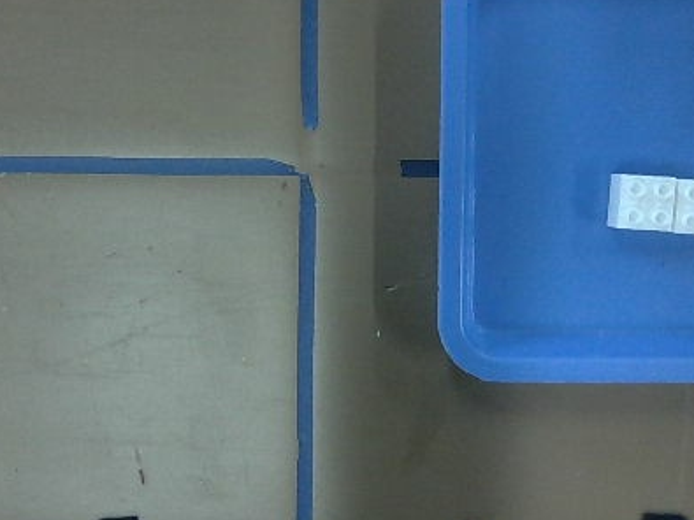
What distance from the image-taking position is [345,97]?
490 mm

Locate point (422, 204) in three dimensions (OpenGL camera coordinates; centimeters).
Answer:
(4.6, 3.4, -49.9)

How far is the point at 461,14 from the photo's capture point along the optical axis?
17.89 inches

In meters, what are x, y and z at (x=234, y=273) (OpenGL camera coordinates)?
(-0.069, -0.008, -0.502)

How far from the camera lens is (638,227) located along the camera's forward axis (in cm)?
48.3

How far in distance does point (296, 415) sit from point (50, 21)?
283 millimetres

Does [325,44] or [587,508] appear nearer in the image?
[325,44]

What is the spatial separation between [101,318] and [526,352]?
0.853ft

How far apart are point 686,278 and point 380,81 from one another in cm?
22.3

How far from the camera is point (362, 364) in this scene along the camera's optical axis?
0.511 m

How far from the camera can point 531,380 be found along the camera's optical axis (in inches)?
18.95

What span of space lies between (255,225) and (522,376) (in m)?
0.183

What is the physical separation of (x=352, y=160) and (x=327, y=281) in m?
0.076

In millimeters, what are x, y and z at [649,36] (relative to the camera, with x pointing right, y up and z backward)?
(181, 135, -488)

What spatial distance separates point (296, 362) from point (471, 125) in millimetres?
181

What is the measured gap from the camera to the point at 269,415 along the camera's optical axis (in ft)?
1.685

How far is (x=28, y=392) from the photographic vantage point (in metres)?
0.508

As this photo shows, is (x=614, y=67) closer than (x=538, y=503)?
Yes

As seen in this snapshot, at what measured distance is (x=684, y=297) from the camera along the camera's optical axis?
50.8cm

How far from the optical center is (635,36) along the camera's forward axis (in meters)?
0.488

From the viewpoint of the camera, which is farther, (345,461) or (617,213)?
(345,461)
